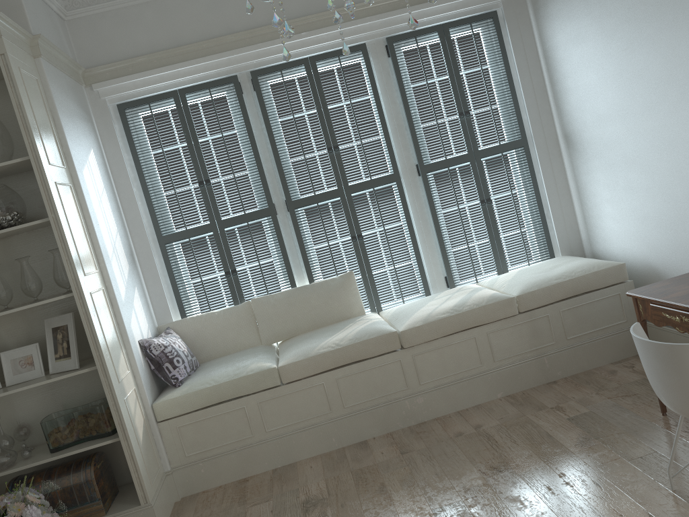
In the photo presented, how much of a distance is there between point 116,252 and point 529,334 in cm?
269

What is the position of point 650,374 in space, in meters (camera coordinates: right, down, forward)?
(1.15, 0.44, 2.24)

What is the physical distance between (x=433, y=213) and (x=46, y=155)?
2.62m

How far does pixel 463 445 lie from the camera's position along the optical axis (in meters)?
3.32

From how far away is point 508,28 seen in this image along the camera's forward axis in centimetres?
447

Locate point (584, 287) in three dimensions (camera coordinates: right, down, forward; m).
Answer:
(1.55, 0.19, 3.86)

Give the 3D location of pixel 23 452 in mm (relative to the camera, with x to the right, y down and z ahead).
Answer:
(-1755, 1057, 3260)

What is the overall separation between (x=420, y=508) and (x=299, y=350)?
133 cm

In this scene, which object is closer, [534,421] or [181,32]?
[534,421]

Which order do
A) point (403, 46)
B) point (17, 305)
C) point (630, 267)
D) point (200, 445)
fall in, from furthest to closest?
point (403, 46), point (630, 267), point (200, 445), point (17, 305)

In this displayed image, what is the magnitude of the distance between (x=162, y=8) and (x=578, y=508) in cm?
396

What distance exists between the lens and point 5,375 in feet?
10.7

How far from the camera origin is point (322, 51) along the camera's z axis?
433cm

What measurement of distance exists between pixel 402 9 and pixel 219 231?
6.83 feet

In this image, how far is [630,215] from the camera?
3.91 metres

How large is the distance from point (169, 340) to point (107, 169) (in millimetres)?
1285

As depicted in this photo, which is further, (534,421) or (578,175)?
(578,175)

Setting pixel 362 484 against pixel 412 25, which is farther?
pixel 362 484

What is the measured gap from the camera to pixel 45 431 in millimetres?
3238

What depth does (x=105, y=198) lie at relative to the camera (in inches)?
152

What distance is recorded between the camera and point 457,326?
12.3 ft

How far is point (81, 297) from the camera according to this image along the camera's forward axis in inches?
122

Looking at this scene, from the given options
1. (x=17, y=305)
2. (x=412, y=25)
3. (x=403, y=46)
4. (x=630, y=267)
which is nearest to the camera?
(x=412, y=25)
